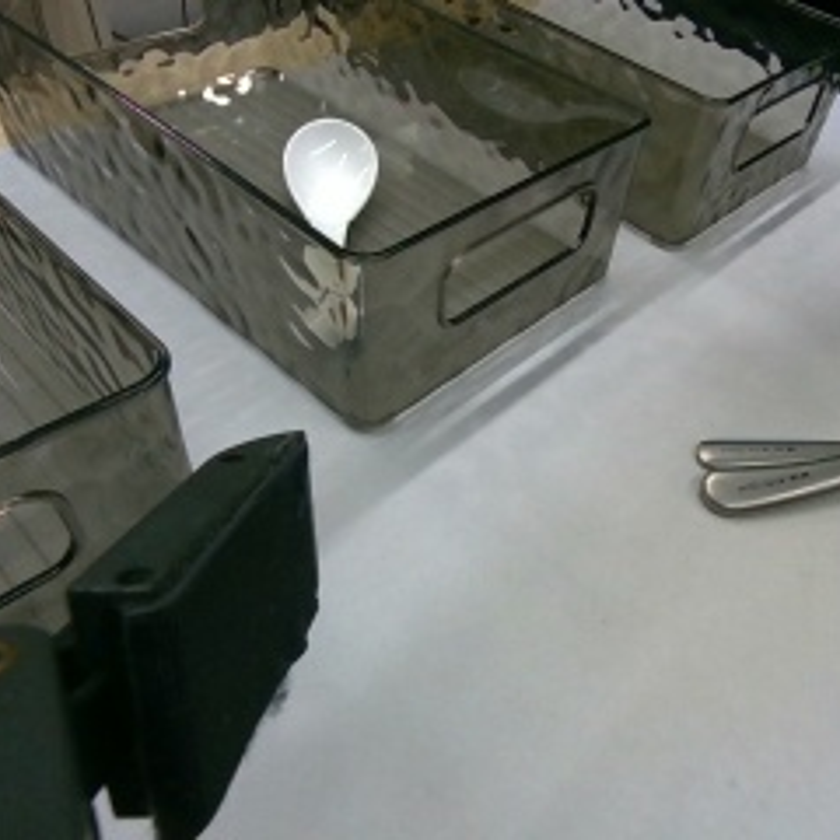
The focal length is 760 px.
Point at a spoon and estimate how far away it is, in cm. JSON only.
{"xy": [330, 166], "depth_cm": 34.9}
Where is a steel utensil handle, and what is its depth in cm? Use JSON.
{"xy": [740, 491], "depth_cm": 27.4}
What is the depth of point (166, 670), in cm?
6.4
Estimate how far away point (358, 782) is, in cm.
19.3
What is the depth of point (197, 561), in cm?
6.8
